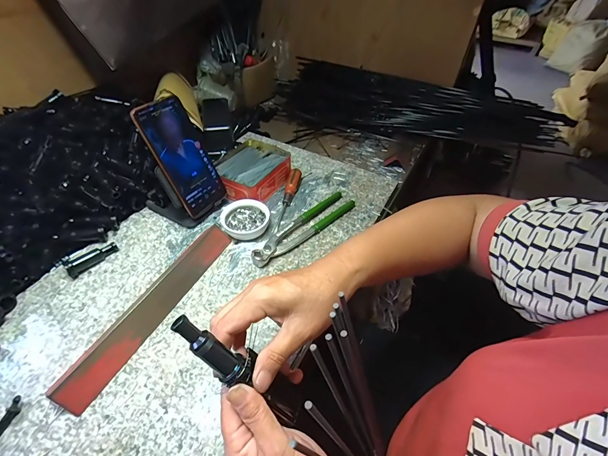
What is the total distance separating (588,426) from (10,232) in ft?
2.004

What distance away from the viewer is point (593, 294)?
20.8 centimetres

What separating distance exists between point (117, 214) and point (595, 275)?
0.571m

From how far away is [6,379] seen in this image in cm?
33.5

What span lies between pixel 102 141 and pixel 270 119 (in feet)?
1.371

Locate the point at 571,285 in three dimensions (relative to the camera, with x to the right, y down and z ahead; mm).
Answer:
(199, 43, 230)

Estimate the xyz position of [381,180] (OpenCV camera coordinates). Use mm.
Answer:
(150, -92, 594)

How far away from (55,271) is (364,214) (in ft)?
1.536

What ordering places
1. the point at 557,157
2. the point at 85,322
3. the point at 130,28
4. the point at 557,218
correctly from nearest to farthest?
the point at 557,218, the point at 85,322, the point at 130,28, the point at 557,157

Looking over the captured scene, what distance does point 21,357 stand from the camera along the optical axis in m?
0.351

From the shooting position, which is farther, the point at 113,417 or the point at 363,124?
the point at 363,124

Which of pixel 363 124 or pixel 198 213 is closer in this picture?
pixel 198 213

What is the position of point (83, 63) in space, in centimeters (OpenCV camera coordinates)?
(-42.1, -31.5, 59.1)

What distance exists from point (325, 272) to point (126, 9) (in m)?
0.595

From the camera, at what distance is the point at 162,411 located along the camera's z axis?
1.030 ft

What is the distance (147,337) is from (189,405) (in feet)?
0.323

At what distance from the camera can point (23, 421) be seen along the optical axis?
0.307 meters

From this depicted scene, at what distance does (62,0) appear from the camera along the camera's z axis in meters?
0.466

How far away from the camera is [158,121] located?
431 mm

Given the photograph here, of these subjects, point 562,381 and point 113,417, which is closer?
point 562,381

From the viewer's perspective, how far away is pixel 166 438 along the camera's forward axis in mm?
298

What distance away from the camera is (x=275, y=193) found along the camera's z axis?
1.827 feet

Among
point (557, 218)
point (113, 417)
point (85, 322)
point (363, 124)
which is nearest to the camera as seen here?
point (557, 218)
